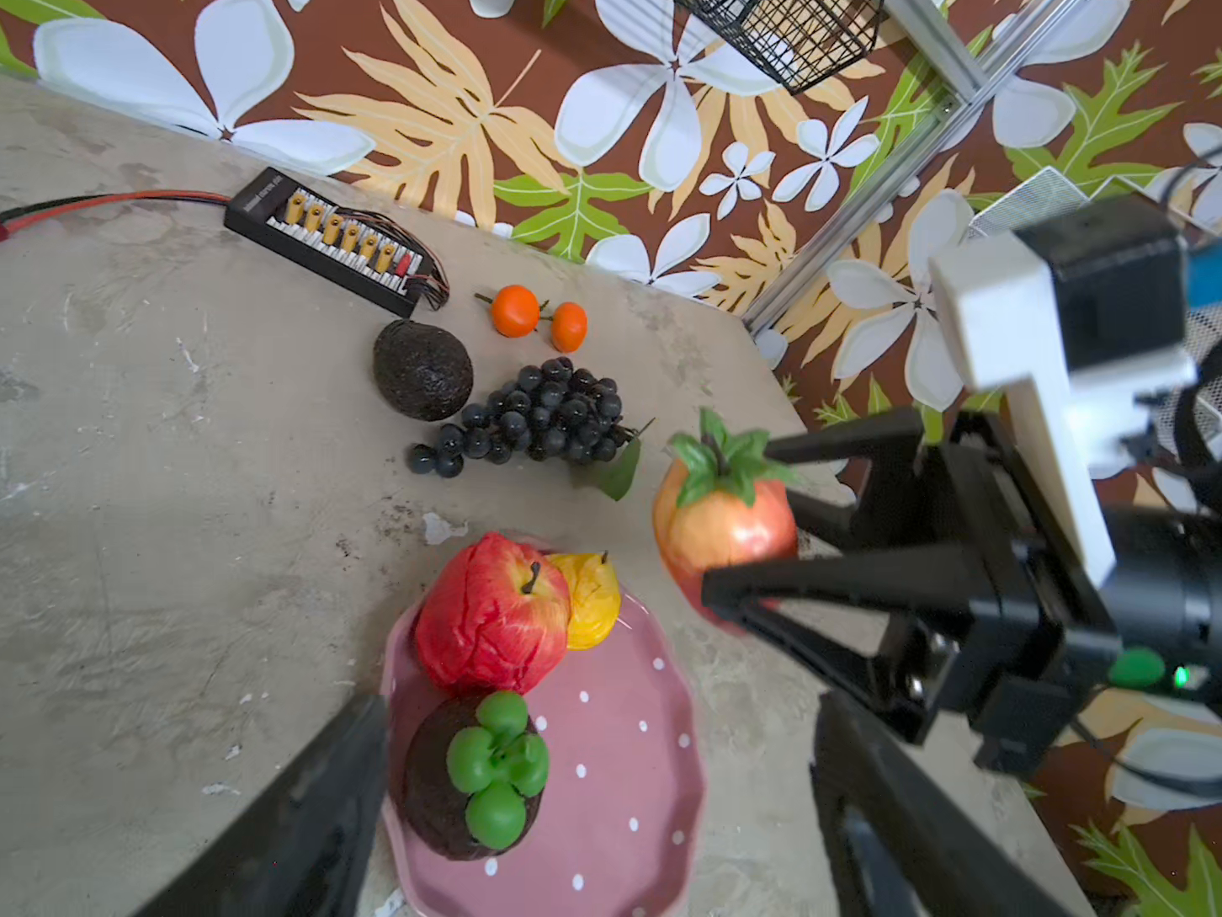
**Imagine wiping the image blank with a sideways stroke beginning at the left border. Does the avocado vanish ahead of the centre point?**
yes

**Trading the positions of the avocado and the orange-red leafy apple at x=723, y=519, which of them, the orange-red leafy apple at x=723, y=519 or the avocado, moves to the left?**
the orange-red leafy apple

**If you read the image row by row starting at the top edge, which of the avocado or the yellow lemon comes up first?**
the avocado

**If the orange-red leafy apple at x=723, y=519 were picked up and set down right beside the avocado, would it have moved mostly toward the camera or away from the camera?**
away from the camera

